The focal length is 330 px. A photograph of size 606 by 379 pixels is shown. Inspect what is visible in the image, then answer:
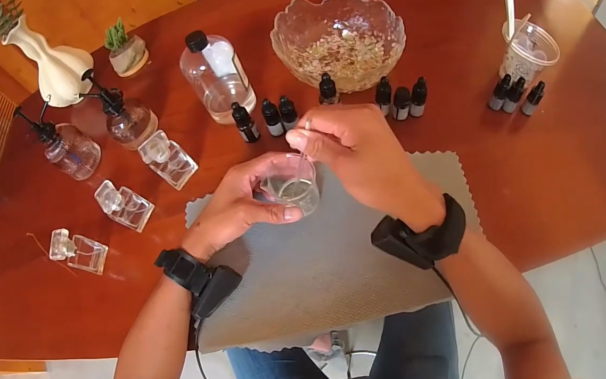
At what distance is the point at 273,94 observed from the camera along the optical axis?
500mm

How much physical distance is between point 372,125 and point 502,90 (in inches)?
11.25

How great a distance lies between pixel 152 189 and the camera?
1.563 ft

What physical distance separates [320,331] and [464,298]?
17.9 cm

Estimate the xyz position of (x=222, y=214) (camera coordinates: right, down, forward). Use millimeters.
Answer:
(-86, 26, 344)

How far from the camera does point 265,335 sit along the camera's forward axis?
36.8cm

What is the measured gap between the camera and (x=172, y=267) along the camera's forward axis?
0.338 metres

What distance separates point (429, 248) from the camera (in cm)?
27.5

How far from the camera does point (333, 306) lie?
0.366 meters

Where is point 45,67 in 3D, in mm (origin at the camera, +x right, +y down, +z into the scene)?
(-540, -281, 500)

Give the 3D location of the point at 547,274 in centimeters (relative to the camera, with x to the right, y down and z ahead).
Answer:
(101.8, 31.5, 105.0)

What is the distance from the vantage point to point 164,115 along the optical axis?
529 mm

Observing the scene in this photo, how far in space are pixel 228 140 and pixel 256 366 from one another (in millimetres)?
401

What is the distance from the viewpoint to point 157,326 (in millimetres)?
321

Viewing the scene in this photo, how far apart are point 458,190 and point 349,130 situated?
8.39 inches

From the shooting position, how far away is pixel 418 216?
0.268 m
